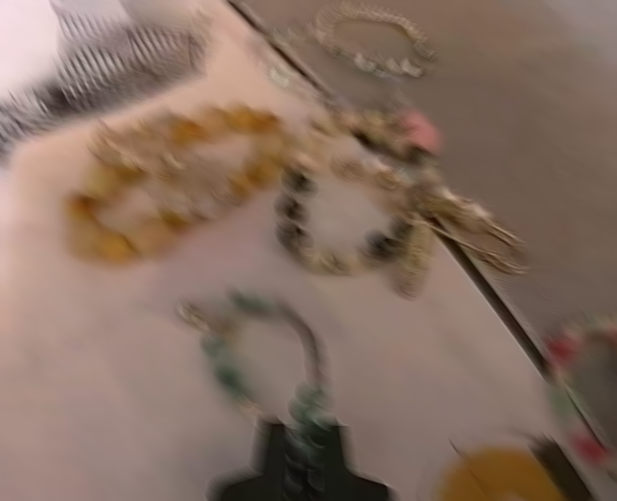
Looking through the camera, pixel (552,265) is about 0.17 metres away.
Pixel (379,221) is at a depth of 0.17 metres.
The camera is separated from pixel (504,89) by 0.22 metres.
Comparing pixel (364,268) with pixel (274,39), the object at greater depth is pixel (274,39).
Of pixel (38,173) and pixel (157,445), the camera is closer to pixel (157,445).
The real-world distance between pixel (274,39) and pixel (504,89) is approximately 0.11 metres.
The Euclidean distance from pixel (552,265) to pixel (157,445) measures 0.15 metres.
